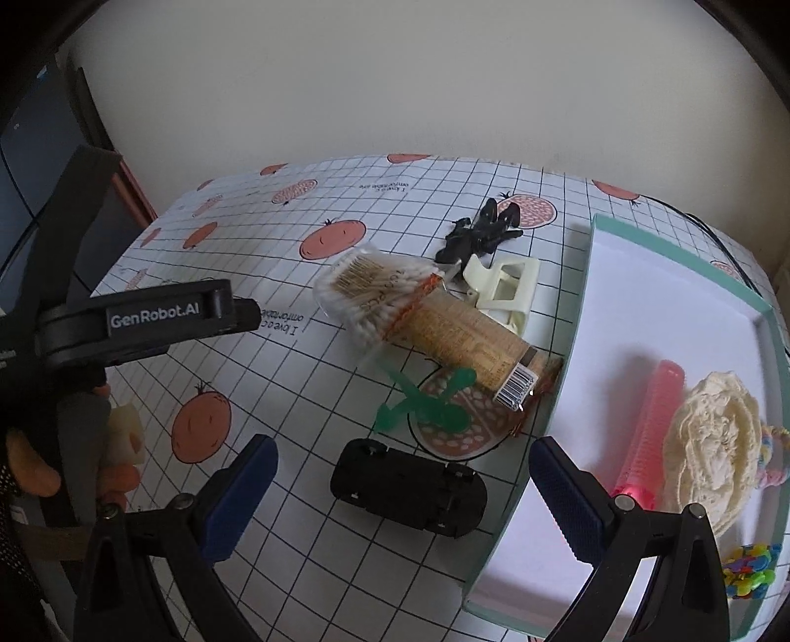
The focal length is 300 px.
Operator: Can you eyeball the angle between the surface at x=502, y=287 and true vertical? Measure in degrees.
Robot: 79°
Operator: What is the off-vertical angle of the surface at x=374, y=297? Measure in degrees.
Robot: 78°
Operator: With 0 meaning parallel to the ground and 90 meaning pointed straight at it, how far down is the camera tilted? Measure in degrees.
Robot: 50°
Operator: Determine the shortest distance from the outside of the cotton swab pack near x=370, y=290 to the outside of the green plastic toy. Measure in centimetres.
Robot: 2.4 cm
